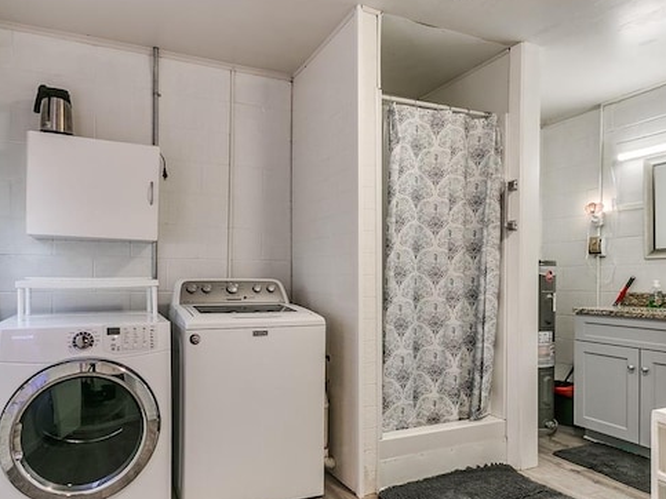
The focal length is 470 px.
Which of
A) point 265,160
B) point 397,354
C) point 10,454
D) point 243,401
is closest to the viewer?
point 10,454

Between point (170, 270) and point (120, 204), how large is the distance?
553mm

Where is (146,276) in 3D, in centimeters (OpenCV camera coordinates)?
(-112, 16, 273)

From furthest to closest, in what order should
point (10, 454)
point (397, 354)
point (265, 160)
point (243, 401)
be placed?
point (265, 160), point (397, 354), point (243, 401), point (10, 454)

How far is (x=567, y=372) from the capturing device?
12.5ft

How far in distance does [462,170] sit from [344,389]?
4.58 feet

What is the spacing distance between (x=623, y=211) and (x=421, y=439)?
7.89 ft

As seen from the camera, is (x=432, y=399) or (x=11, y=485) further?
(x=432, y=399)

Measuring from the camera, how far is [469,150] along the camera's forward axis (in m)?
2.74

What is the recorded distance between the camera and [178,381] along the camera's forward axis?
217cm

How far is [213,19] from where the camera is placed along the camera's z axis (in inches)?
98.7

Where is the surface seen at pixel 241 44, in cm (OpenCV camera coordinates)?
(-54, -121, 277)

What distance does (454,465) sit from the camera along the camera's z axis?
8.36 feet

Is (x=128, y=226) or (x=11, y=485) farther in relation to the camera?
(x=128, y=226)

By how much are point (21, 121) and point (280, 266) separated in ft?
5.57

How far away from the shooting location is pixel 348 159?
8.07 feet

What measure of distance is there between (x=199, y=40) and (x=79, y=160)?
39.3 inches

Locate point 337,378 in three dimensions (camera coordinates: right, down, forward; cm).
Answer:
(2, 71, 255)

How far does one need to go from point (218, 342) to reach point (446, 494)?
135 cm

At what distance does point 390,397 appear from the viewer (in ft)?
8.12

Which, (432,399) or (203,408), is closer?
(203,408)

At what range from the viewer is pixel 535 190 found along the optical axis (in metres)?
2.80

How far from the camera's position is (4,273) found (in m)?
2.41
